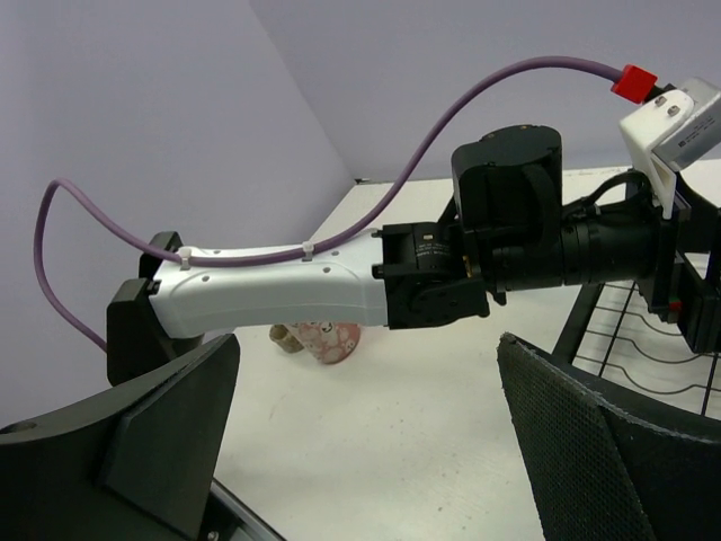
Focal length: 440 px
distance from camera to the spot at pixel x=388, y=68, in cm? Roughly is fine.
approx. 85 centimetres
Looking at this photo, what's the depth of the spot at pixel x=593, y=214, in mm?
approx. 310 millimetres
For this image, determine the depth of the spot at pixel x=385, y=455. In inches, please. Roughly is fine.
approx. 21 inches
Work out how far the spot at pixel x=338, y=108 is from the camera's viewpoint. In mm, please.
approx. 1008 millimetres
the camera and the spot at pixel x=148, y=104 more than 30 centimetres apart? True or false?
true
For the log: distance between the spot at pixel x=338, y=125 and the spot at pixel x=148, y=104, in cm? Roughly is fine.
approx. 42 centimetres
